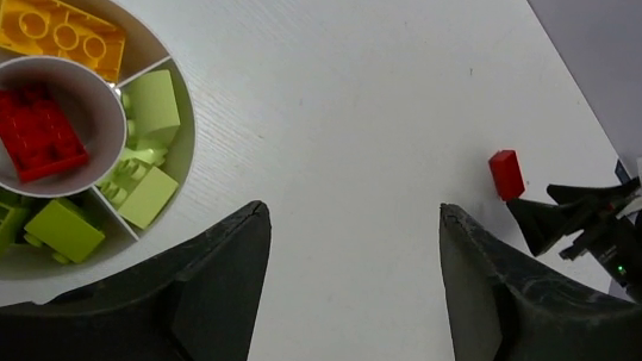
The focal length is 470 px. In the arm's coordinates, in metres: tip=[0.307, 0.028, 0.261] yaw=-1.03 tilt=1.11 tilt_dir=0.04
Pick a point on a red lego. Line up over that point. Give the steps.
Red lego: pixel (41, 142)
Going straight down, the gripper lands at: (168, 194)
Offset right in the picture ≈ -0.061 m
Offset up in the picture ≈ 0.027 m
Picture right, in the arm's axes = (cos(yaw), sin(yaw)) = (cos(-1.03), sin(-1.03)) = (0.515, -0.857)
Picture up, in the arm's axes = (-sin(yaw), cos(yaw)) = (0.857, 0.515)
Move = offset right × picture right + offset up × picture up = -0.061 × (0.515, -0.857) + 0.027 × (0.857, 0.515) = (-0.008, 0.066) m
New position = tip + move = (0.307, 0.028) + (-0.008, 0.066) = (0.299, 0.094) m
Distance to move = √((-0.008)² + 0.066²) = 0.066 m
Lined up before moving (within 0.02 m)? 0.066 ≥ 0.02, so no
